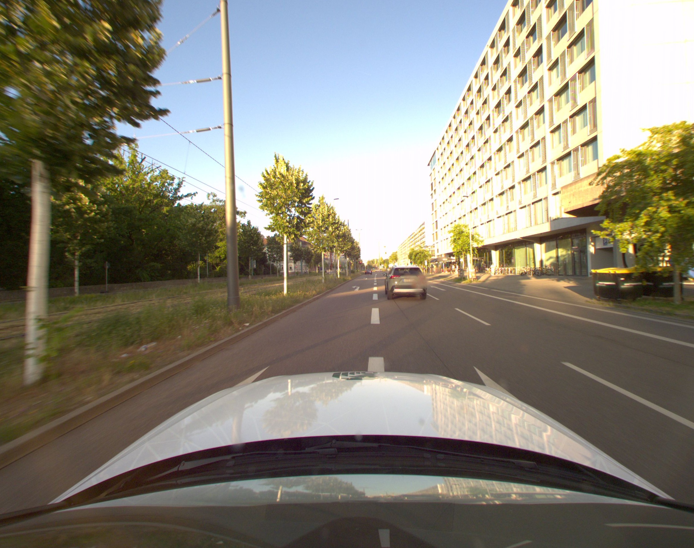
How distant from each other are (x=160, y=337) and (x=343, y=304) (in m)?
6.97

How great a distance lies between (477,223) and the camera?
43.1 metres

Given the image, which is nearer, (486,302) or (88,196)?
(88,196)

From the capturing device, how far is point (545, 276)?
26.3 metres

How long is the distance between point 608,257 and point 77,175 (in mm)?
32095

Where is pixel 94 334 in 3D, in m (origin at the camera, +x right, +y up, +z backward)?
(-5.13, -1.20, -5.73)

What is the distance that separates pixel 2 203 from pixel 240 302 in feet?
83.7

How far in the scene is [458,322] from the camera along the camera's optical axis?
7.54 m

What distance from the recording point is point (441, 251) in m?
67.3

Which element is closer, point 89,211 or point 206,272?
point 89,211

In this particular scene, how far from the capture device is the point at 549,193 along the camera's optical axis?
82.1ft

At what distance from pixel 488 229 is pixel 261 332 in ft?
133

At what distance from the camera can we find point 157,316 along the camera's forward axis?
21.2 feet

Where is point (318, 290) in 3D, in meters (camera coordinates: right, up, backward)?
(-1.64, -0.96, -16.17)

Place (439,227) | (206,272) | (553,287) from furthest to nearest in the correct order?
(439,227), (206,272), (553,287)

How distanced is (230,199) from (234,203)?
161mm

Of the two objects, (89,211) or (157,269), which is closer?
(89,211)

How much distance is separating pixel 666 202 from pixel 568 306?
418 centimetres

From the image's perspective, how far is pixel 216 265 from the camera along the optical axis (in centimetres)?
5282

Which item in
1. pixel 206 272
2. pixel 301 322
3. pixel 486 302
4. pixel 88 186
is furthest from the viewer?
pixel 206 272

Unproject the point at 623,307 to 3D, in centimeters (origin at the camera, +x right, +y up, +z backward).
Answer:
(979, -117, -969)

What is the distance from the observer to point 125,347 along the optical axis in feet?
16.6

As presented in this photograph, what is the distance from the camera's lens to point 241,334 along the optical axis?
624cm
